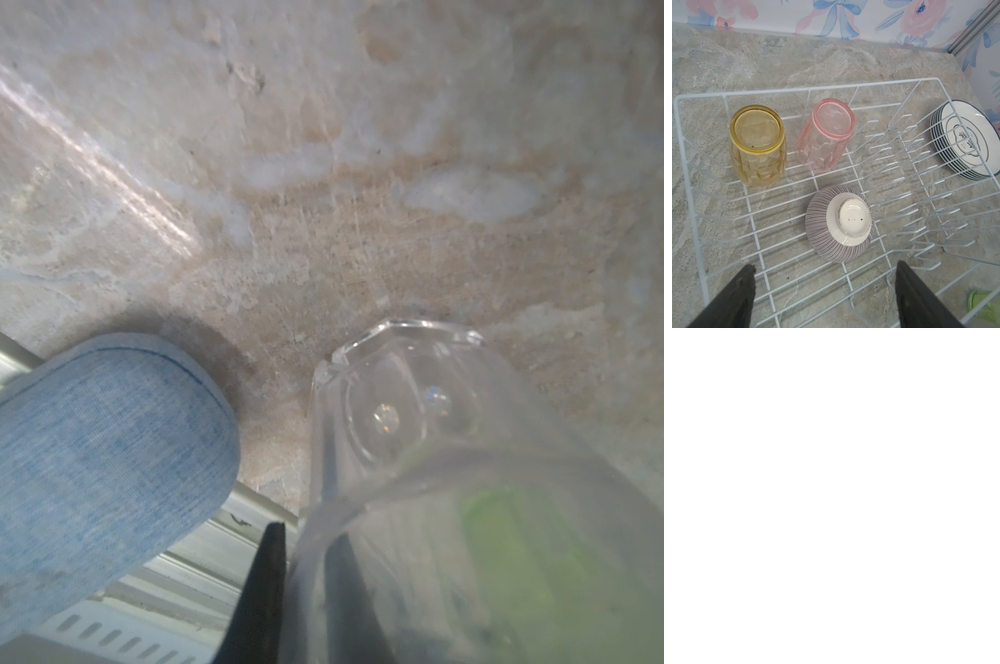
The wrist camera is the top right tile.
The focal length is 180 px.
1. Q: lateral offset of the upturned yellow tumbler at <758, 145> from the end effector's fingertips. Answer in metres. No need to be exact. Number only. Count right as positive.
-0.07
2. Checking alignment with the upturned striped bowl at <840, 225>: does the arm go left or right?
right
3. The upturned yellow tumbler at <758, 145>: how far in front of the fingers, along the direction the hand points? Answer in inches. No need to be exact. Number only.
6
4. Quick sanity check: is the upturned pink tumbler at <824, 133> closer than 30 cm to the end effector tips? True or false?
True.
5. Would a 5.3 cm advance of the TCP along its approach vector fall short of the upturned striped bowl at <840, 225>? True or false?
True.
